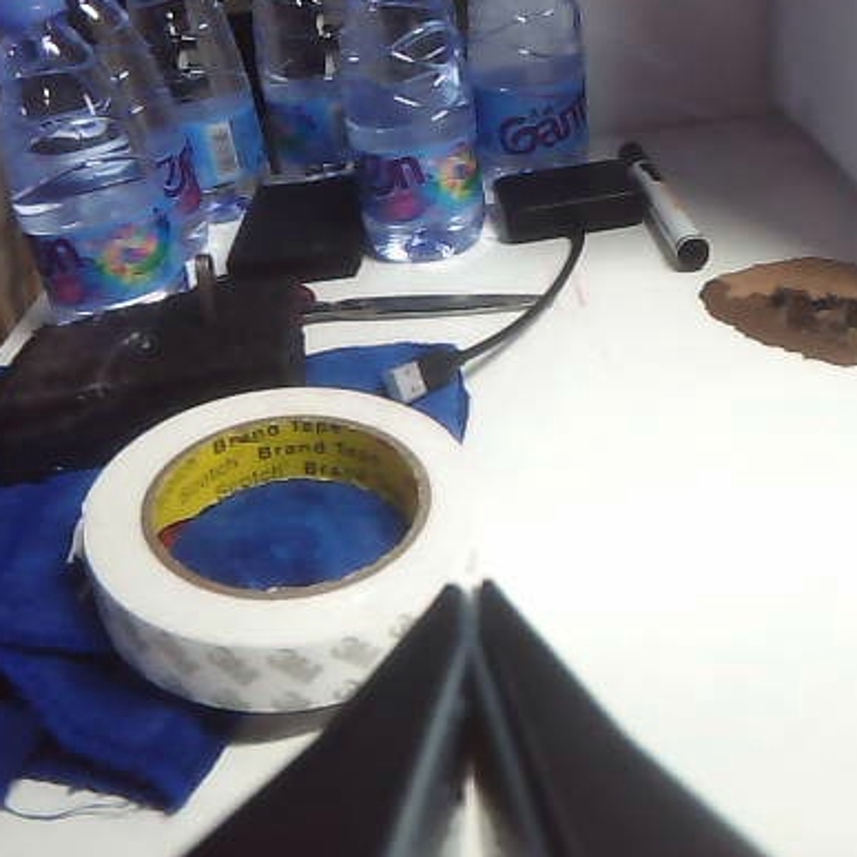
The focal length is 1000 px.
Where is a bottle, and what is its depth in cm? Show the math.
Pixel: (85, 195)
Opposite edges: (6, 164), (123, 122)
Size in pixels = sqrt((123 - 6)^2 + (164 - 122)^2) = 124 px
Real size: about 5.4 cm
Depth = focal length * real size / size in pixels = 1000 * 5.4 / 124 = 43.5 cm
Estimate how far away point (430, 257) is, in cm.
53.3
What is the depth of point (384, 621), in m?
0.262
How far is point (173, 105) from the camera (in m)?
0.573
